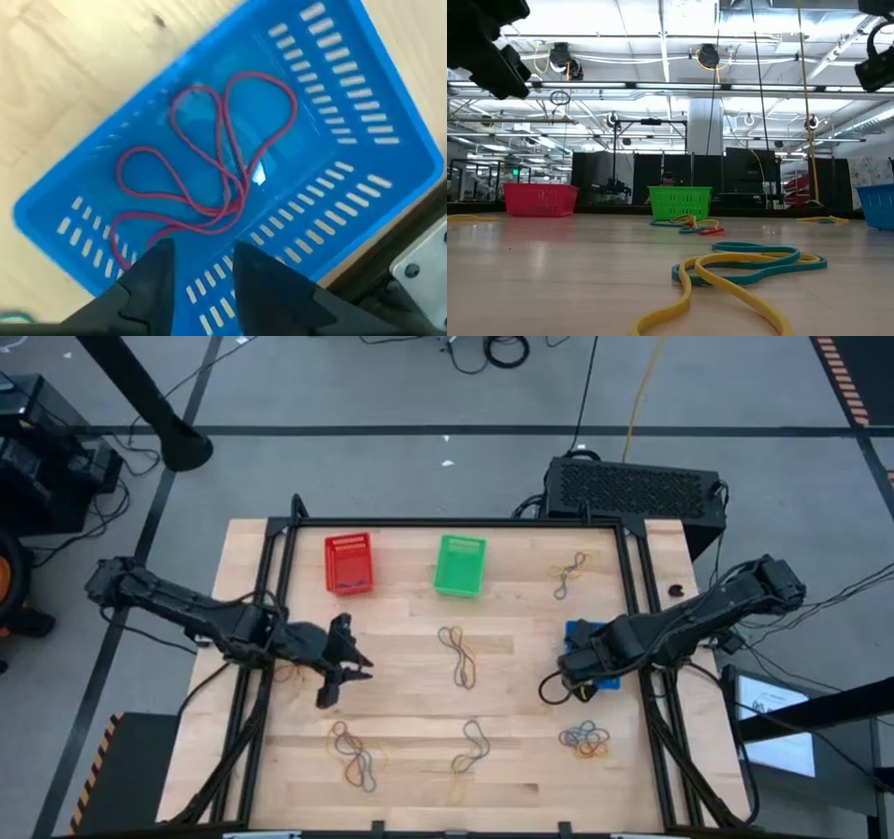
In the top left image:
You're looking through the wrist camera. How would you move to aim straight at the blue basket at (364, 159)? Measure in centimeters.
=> right 8.9, up 0.9
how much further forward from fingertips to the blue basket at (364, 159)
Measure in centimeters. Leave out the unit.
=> 7.9
